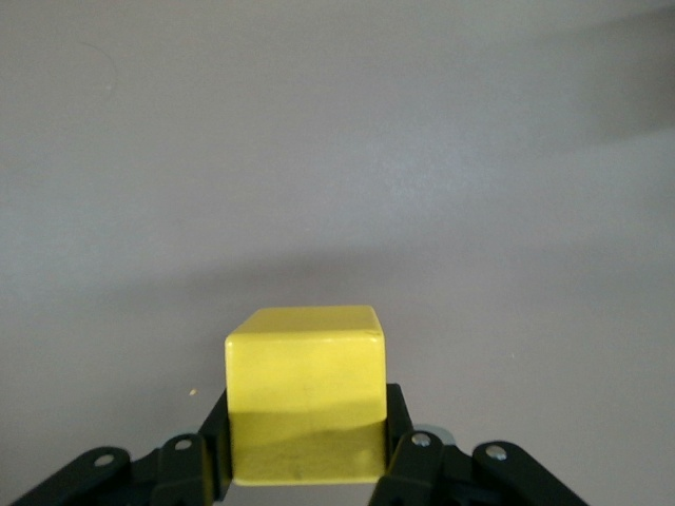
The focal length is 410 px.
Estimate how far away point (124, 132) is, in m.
0.375
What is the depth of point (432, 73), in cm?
35.8
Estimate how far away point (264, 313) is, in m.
0.171
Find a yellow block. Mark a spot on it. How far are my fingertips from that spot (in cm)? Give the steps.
Where the fingertips would meet: at (313, 403), depth ~ 16.4 cm
Yellow block: at (303, 366), depth ~ 12.7 cm
Forward = object depth - fingertip depth = 12.7 - 16.4 = -3.7 cm
Right of the fingertips ~ -0.1 cm
Down from the fingertips ~ -2.5 cm
Distance = sqrt(forward**2 + right**2 + down**2) = sqrt((-3.7)**2 + (-0.1)**2 + (-2.5)**2) = 4.5 cm
